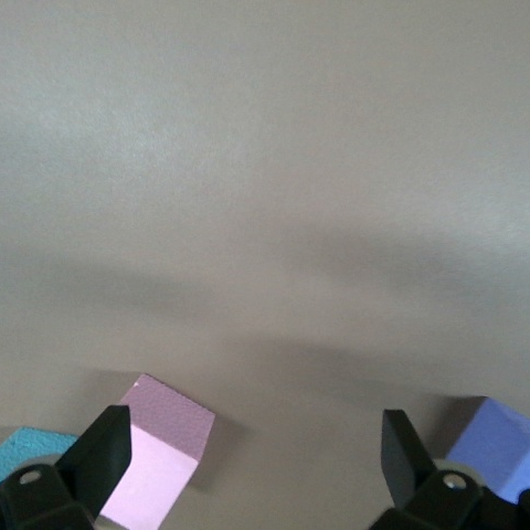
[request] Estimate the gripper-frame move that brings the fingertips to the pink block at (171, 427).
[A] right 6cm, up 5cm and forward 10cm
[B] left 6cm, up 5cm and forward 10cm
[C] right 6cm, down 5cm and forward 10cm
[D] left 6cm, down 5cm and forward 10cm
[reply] [D]
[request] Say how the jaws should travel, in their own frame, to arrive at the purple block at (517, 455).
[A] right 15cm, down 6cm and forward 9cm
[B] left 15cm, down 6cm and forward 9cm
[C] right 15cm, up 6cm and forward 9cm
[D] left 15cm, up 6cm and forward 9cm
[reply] [A]
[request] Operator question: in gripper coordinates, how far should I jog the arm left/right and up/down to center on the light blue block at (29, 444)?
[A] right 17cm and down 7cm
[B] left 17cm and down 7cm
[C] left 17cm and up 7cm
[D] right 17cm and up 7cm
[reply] [B]
